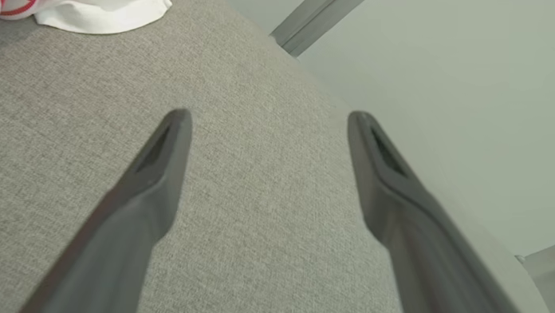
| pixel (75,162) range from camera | 18.8 centimetres |
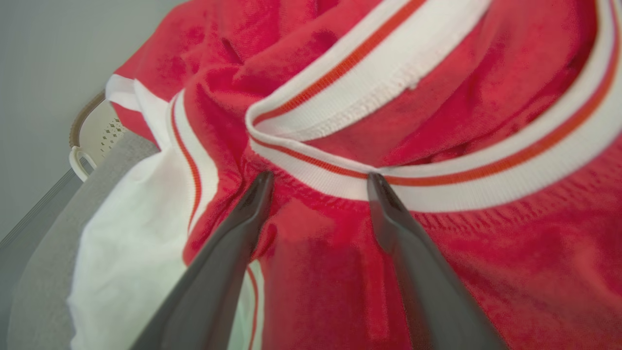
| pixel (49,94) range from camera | 34.5 centimetres |
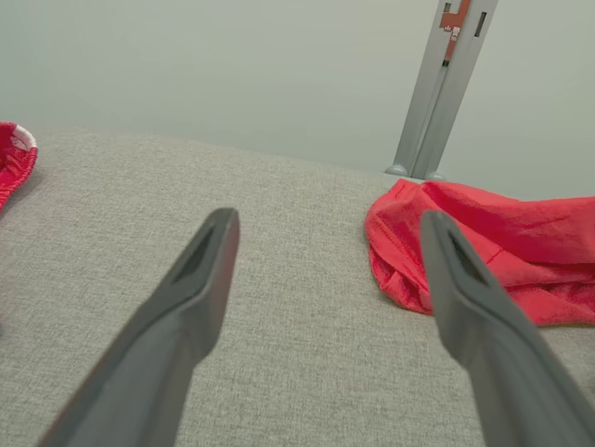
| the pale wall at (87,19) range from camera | 66.8 centimetres |
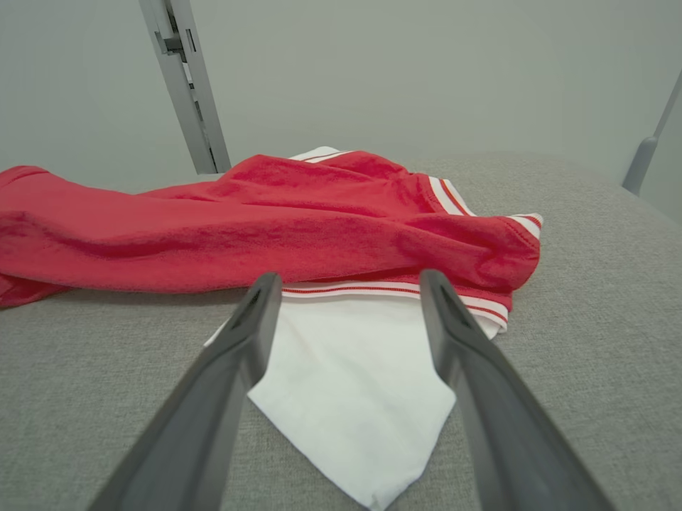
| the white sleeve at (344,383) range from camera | 18.2 centimetres |
